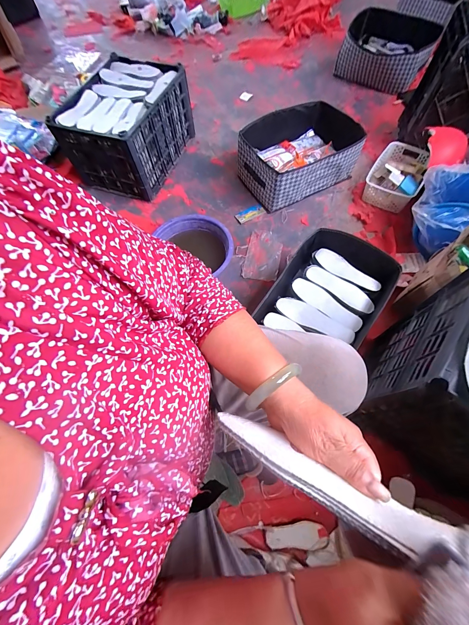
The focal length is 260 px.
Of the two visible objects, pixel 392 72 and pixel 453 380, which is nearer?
pixel 453 380

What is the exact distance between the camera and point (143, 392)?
0.22 meters

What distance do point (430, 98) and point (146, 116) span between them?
3.607 feet

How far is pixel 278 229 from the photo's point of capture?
1.09 meters

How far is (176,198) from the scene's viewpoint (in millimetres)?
1182

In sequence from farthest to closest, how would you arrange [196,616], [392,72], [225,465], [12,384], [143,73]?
[392,72], [143,73], [225,465], [196,616], [12,384]

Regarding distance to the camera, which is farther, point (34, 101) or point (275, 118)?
point (34, 101)

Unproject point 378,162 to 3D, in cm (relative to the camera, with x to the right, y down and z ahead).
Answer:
(61.4, -64.2, 112.9)

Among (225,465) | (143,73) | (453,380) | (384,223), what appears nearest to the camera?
(453,380)

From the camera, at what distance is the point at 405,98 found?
4.582 feet

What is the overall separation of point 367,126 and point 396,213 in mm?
618

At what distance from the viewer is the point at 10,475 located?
149 millimetres

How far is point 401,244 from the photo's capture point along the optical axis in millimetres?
1072

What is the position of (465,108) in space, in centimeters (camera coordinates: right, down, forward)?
(89.3, -78.7, 102.1)

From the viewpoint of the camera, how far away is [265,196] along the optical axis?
106.9cm

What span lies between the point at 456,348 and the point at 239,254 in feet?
2.56

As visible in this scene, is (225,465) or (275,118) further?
(275,118)

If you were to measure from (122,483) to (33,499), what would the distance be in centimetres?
5.3

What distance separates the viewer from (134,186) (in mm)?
1142

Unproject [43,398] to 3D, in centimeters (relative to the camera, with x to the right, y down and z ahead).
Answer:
(-11.1, 5.0, 15.3)

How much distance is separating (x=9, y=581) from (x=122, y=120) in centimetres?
126.8

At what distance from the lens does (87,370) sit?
18.3 centimetres

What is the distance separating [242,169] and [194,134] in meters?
0.43
